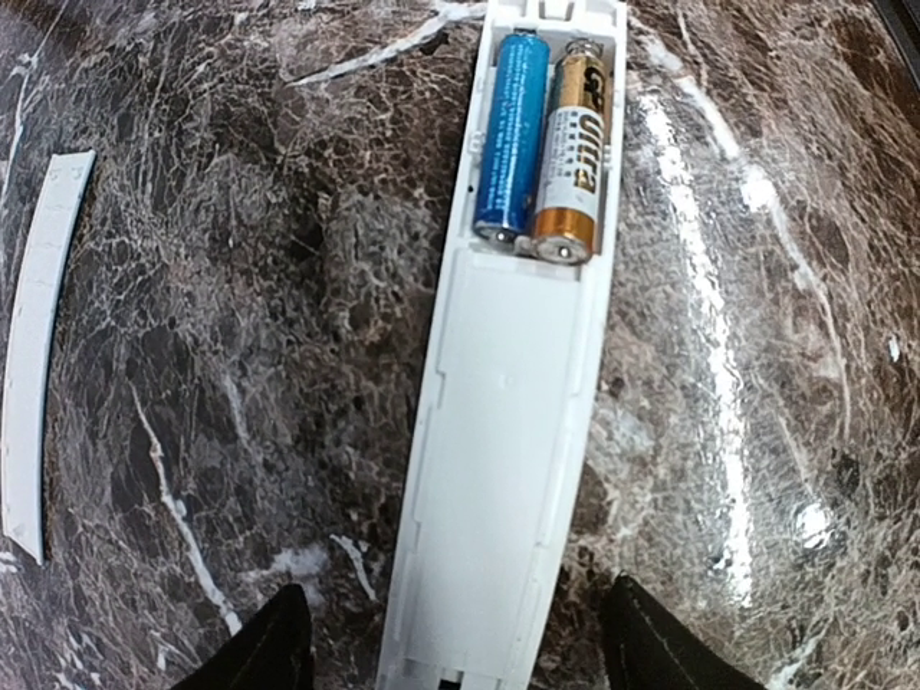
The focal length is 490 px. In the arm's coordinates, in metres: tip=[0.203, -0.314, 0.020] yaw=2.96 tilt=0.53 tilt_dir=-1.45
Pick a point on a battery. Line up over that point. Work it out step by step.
Battery: at (506, 193)
Where the gripper would land: (460, 608)
Offset right in the picture ≈ 0.013 m
Offset up in the picture ≈ 0.080 m
Picture right, in the arm's axes = (cos(yaw), sin(yaw)) = (cos(2.96), sin(2.96)) = (-0.984, 0.181)
Picture up, in the arm's axes = (-sin(yaw), cos(yaw)) = (-0.181, -0.984)
Move = offset right · picture right + offset up · picture up = 0.013 · (-0.984, 0.181) + 0.080 · (-0.181, -0.984) = (-0.027, -0.076) m
New position = tip + move = (0.203, -0.314) + (-0.027, -0.076) = (0.176, -0.390) m
Distance to move = √((-0.027)² + (-0.076)²) = 0.081 m
Already lined up (within 0.02 m)? 0.081 ≥ 0.02, so no
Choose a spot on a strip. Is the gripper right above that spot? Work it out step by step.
Strip: at (68, 171)
Where the gripper would land: (460, 608)
Offset right in the picture ≈ -0.138 m
Offset up in the picture ≈ 0.122 m
Picture right, in the arm's axes = (cos(yaw), sin(yaw)) = (cos(2.96), sin(2.96)) = (-0.984, 0.181)
Picture up, in the arm's axes = (-sin(yaw), cos(yaw)) = (-0.181, -0.984)
Move = offset right · picture right + offset up · picture up = -0.138 · (-0.984, 0.181) + 0.122 · (-0.181, -0.984) = (0.114, -0.145) m
New position = tip + move = (0.203, -0.314) + (0.114, -0.145) = (0.317, -0.459) m
Distance to move = √(0.114² + (-0.145)²) = 0.184 m
Lined up (within 0.02 m)? 0.184 ≥ 0.02, so no
